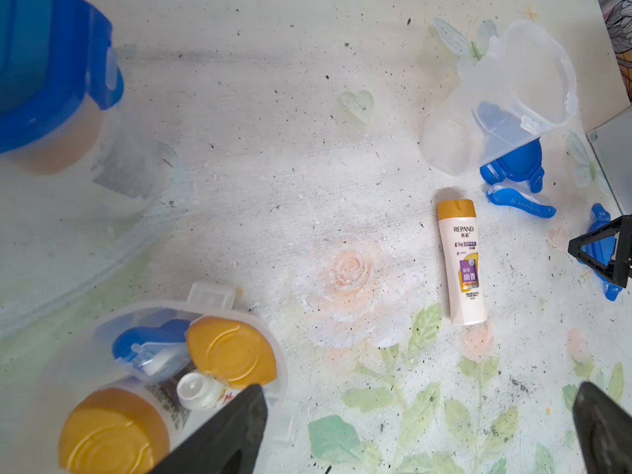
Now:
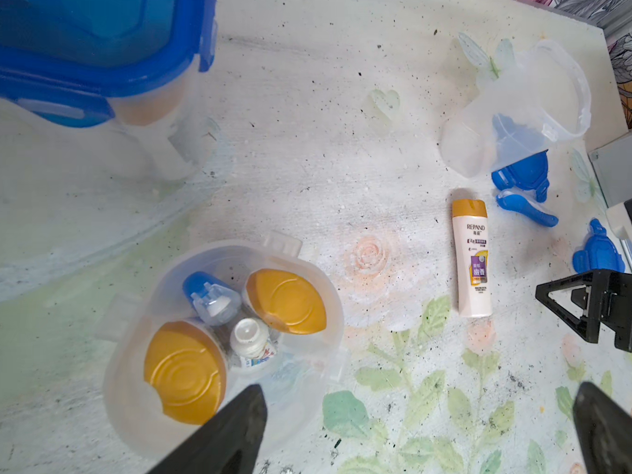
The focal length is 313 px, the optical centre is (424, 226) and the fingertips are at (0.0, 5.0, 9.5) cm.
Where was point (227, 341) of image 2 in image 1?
[175, 396]
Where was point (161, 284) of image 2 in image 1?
[86, 350]
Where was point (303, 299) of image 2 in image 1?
[247, 349]
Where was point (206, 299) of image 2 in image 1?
[137, 361]
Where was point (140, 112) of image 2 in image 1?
[42, 161]
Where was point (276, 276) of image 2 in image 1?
[214, 329]
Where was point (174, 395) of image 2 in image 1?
out of view
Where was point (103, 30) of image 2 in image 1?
out of view
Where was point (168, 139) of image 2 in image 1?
[94, 181]
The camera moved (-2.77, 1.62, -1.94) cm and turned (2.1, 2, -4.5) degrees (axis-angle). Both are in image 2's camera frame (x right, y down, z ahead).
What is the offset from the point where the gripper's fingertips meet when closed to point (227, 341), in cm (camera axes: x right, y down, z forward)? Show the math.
Match in image 1: (175, 396)
Lens distortion: small
With the camera's turn undone = (175, 396) rotated by (-2.1, -2, 4.5) degrees = (137, 395)
Parallax in x = 137 - 227 = -90 px
Pixels from centre = 137 - 424 = -287 px
Depth = (focal length · move right - pixels from centre · move ahead) / parallax = (313 · (-2.77) - (-287) · (-1.94)) / (-90) = (-867.01 - 556.78) / (-90) = -1423.79 / (-90) = 15.8 cm
Right of the camera ≈ -9.9 cm
Down from the camera ≈ 5.4 cm
From the fingertips = (right, down, depth) - fingertips = (-9.9, 5.4, 15.8) - (0.0, 5.0, 9.5) = (-9.9, 0.4, 6.3) cm
Between the fingers? no
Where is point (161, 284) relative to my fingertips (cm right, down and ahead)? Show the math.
Match in image 1: (86, 350)
Lens distortion: small
With the camera's turn undone = (86, 350) rotated by (-2.1, -2, 4.5) degrees = (46, 340)
Parallax in x = 46 - 161 = -115 px
Pixels from centre = 46 - 424 = -378 px
Depth = (focal length · move right - pixels from centre · move ahead) / parallax = (313 · (-2.77) - (-378) · (-1.94)) / (-115) = (-867.01 - 733.32) / (-115) = -1600.33 / (-115) = 13.9 cm
Right of the camera ≈ -11.6 cm
Down from the camera ≈ 2.4 cm
From the fingertips = (right, down, depth) - fingertips = (-11.6, 2.4, 13.9) - (0.0, 5.0, 9.5) = (-11.6, -2.6, 4.4) cm
Between the fingers? no
